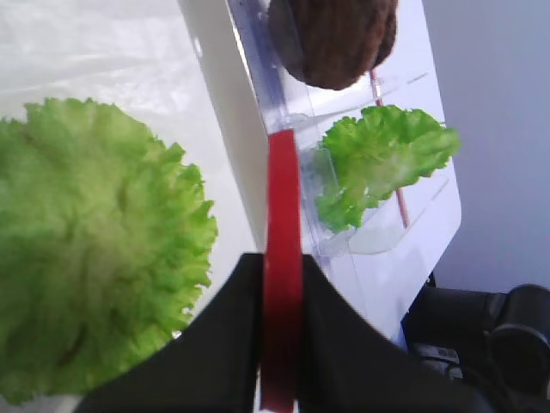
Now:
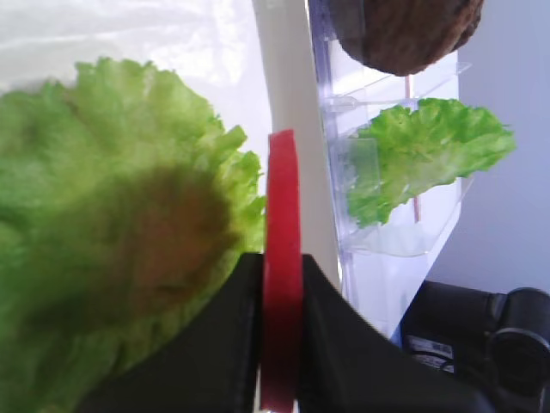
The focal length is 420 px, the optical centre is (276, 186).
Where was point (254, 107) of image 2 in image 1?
[205, 129]
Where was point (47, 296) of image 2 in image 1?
[14, 281]
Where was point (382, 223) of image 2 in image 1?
[356, 226]
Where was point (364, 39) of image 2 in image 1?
[304, 62]
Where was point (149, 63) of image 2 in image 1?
[90, 99]
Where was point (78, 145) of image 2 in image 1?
[33, 165]
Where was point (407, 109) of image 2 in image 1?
[353, 119]
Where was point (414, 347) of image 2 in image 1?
[421, 353]
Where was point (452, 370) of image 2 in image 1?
[461, 376]
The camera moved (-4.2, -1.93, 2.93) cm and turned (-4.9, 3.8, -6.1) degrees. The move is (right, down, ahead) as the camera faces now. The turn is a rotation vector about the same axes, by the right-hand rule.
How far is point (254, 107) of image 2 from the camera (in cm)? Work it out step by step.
Match in image 1: (205, 129)
Lens distortion: small
Without the rotation = (205, 129) rotated by (4.9, -3.8, 6.1) degrees = (183, 82)
Shift in x = 183 - 254 = -71 px
Pixels from centre = 183 - 276 = -93 px
Depth = (focal length * move right - pixels from centre * move ahead) / shift = (420 * (-4.2) - (-93) * 2.93) / (-71) = (-1764 - (-272.49)) / (-71) = -1491.51 / (-71) = 21.0 cm
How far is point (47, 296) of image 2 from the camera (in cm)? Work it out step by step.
Match in image 1: (14, 281)
Lens distortion: small
Without the rotation = (14, 281) rotated by (4.9, -3.8, 6.1) degrees = (-30, 217)
Shift in y = 217 - 296 = -79 px
Pixels from centre = 217 - 186 = 31 px
Depth = (focal length * move down - pixels from centre * move ahead) / shift = (420 * (-1.93) - 31 * 2.93) / (-79) = (-810.6 - 90.83) / (-79) = -901.43 / (-79) = 11.4 cm
